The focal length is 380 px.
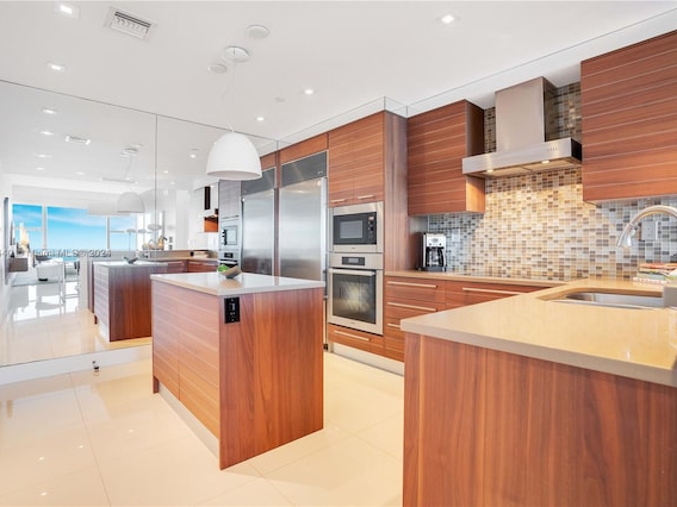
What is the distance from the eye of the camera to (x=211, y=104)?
372cm

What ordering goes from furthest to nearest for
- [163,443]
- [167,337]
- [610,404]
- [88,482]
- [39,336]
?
1. [39,336]
2. [167,337]
3. [163,443]
4. [88,482]
5. [610,404]

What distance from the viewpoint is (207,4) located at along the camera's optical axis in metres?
2.23

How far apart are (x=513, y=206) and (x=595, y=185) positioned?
0.83 metres

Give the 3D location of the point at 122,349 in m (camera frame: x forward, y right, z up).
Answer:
(3.60, -2.06, -0.92)

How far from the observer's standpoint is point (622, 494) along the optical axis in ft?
2.34

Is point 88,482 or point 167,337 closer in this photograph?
point 88,482

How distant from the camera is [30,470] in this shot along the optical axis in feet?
6.26

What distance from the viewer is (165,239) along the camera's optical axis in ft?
14.3

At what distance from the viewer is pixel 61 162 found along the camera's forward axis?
4128 mm

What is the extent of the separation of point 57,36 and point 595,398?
3457 millimetres

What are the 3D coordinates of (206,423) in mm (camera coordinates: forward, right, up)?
(2102, -733, -946)

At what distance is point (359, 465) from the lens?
198cm

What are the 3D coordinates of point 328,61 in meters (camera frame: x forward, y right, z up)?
(2.90, -0.08, 1.48)

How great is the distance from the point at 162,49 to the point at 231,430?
2.59 m

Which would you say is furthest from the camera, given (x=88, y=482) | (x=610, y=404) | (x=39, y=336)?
(x=39, y=336)

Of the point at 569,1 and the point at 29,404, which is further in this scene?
the point at 29,404

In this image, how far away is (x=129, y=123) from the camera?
3.96 metres

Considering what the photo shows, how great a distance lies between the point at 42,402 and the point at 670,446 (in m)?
3.52

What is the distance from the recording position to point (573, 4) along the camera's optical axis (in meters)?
2.25

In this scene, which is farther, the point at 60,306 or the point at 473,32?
the point at 60,306

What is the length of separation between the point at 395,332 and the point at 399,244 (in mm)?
843

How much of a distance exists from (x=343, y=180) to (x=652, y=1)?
8.47ft
